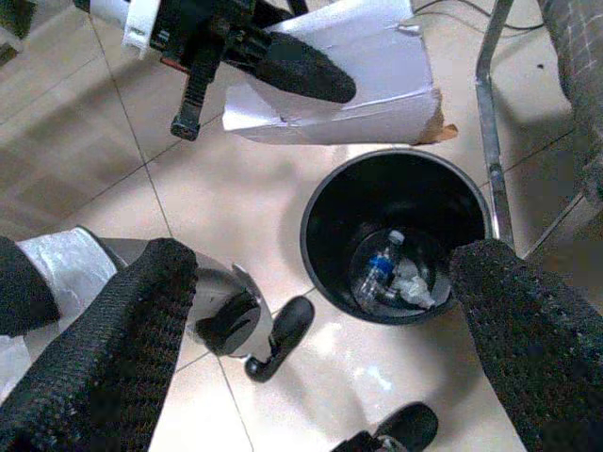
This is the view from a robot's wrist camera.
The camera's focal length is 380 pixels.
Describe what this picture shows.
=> Looking down past dark textured gripper fingers, there is a round black bin holding a plastic bottle and some crumpled material on a light tiled floor, with a white piece of cardboard and a person's feet in dark footwear nearby.
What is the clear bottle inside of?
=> A round black bin
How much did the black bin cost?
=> I can't tell the bin's price from the photo.
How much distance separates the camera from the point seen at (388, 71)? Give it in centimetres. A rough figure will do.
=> 22 centimetres
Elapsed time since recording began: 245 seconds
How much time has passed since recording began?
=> 245 seconds have passed since recording began.
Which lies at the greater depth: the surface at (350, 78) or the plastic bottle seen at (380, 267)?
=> the plastic bottle seen at (380, 267)
